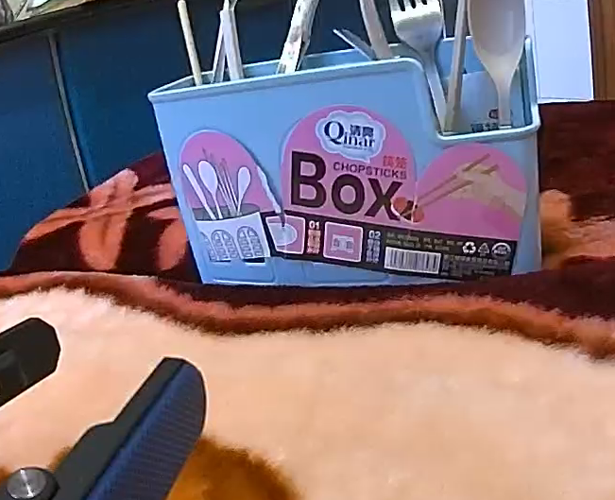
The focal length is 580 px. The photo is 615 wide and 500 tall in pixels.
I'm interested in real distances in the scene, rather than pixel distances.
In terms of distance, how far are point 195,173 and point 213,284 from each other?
0.061m

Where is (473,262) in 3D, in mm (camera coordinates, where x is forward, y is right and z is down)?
(264, 78, 6)

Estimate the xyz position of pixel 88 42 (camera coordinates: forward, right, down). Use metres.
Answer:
(0.772, -0.334, -0.291)

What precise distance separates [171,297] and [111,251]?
4.68 inches

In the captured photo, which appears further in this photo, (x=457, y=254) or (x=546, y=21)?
(x=546, y=21)

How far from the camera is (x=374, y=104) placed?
0.241 metres

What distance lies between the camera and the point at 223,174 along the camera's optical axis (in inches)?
11.15

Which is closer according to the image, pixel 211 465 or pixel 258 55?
pixel 211 465

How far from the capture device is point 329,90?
244mm

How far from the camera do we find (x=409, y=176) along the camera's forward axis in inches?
9.93

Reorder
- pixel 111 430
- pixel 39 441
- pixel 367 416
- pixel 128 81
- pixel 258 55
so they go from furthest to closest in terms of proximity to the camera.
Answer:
pixel 258 55 → pixel 128 81 → pixel 39 441 → pixel 367 416 → pixel 111 430

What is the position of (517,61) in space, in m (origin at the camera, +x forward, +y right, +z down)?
(0.250, 0.097, -0.089)

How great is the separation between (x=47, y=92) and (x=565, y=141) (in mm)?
683

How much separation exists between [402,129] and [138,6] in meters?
0.717

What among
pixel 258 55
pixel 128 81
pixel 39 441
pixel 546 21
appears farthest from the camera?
pixel 546 21

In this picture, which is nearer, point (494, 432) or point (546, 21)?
point (494, 432)

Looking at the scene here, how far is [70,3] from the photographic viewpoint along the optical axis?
0.726m

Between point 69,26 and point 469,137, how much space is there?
2.328 ft

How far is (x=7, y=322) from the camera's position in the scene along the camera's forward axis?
31.8cm

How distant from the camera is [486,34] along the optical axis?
25.1cm

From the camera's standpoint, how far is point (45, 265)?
410mm

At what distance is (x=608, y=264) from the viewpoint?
9.36 inches

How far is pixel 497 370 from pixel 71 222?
0.371 meters
